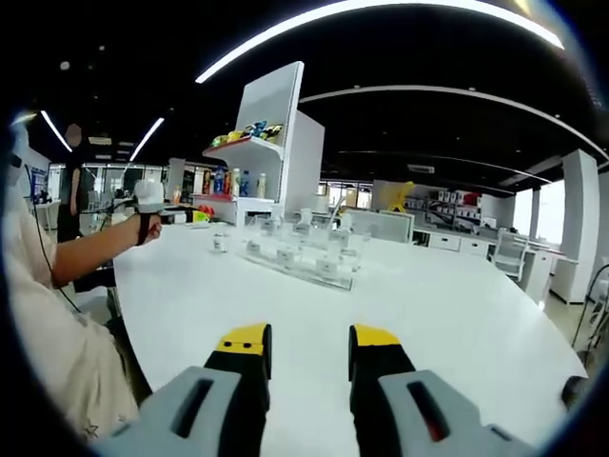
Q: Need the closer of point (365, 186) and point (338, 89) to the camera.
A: Point (338, 89).
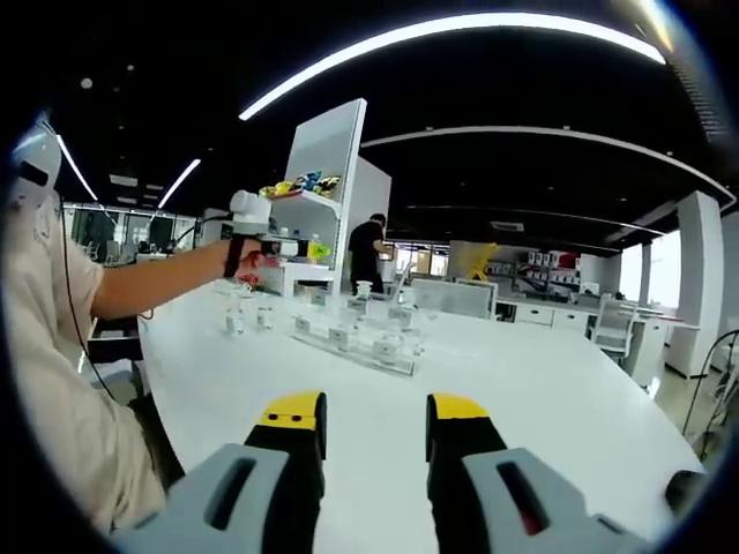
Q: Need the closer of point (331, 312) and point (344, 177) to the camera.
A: Point (331, 312).
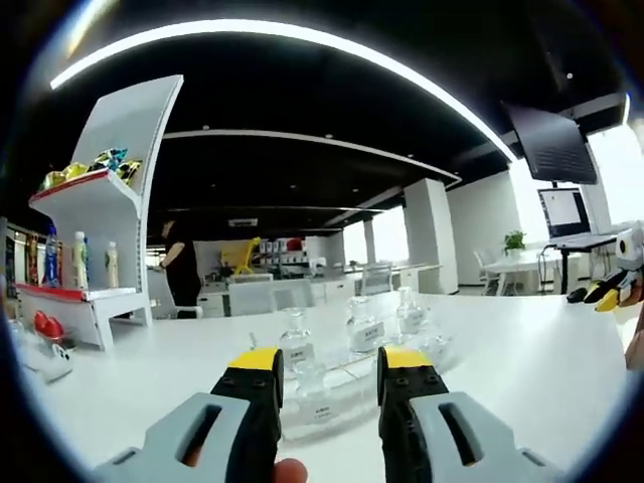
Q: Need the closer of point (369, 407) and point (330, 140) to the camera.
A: Point (369, 407).
